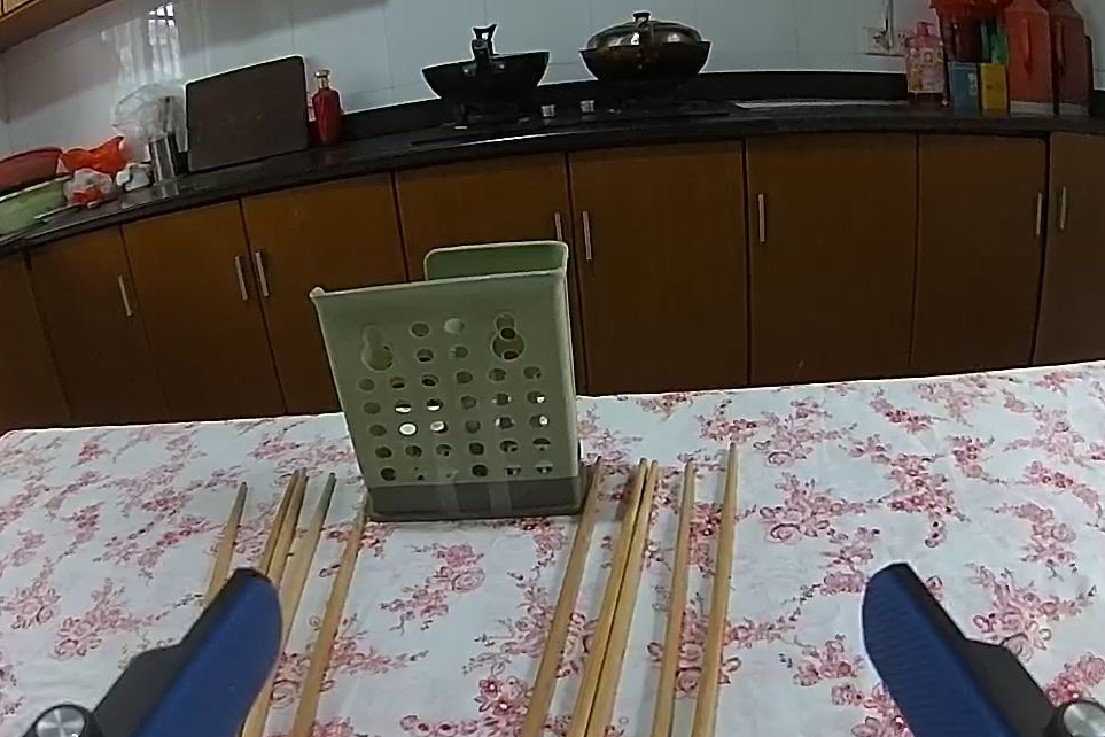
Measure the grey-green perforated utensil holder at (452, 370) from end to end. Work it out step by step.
Physical span: about 15.6 cm
Endpoints: (438, 249), (453, 517)
Span in the image = sqrt((453 - 438)^2 + (517 - 249)^2) = 268 px
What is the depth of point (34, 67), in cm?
182.8
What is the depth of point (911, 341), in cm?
158.6
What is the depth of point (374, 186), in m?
1.466
